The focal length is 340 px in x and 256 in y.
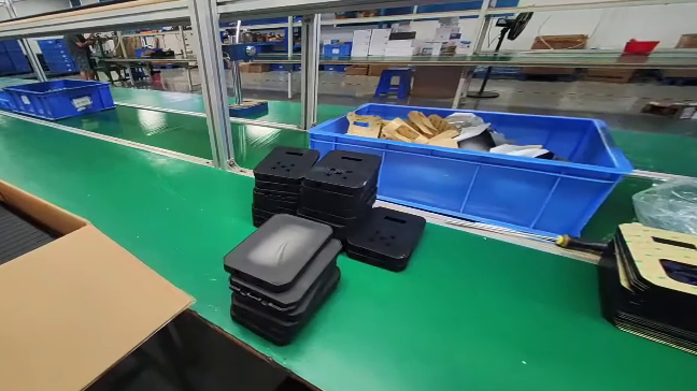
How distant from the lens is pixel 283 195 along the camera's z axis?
545 mm

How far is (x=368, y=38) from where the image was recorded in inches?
153.67

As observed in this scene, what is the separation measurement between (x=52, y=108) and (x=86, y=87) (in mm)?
208

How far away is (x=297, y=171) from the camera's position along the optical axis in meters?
0.54

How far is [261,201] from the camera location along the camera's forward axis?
0.56 meters

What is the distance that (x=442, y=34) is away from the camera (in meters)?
3.71

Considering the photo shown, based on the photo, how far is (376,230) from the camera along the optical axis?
569 mm

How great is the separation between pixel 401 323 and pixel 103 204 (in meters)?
0.66

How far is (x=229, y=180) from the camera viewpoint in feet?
2.49

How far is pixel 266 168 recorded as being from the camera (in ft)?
1.78

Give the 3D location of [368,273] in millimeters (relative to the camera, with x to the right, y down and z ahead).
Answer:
(20, 147, 536)

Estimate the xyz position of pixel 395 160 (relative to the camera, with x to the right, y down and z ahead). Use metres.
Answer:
(0.076, -0.088, 0.669)

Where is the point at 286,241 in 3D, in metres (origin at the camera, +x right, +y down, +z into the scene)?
(-0.079, 0.076, 0.422)

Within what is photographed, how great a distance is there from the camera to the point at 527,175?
618 mm
